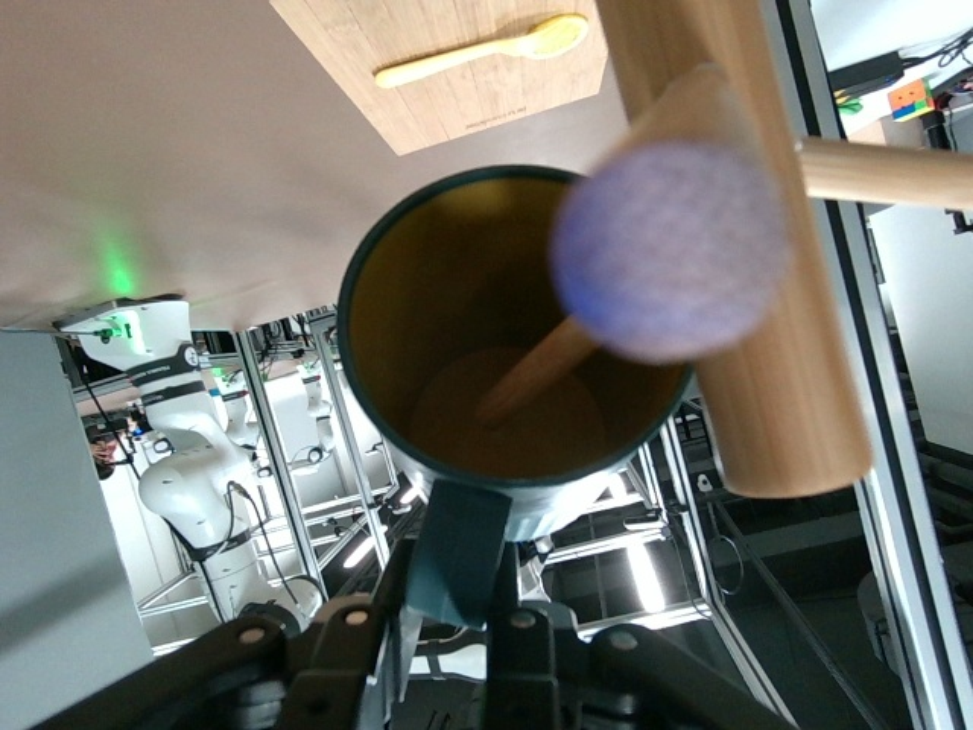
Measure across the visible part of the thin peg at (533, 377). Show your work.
True span ≈ 1.0 cm
Edge pixels: (518, 361), (545, 390)
Apparent span = √((545 - 518)² + (390 - 361)²) = 40 px
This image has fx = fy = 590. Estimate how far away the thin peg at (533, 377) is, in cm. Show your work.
Depth = focal length · true span / apparent span = 590 · 1.0 / 40 = 14.8 cm
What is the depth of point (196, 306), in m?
1.284
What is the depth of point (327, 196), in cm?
80.1
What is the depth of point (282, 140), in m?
0.583
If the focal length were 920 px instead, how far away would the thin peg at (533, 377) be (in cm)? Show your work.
Depth = focal length · true span / apparent span = 920 · 1.0 / 40 = 23.0 cm
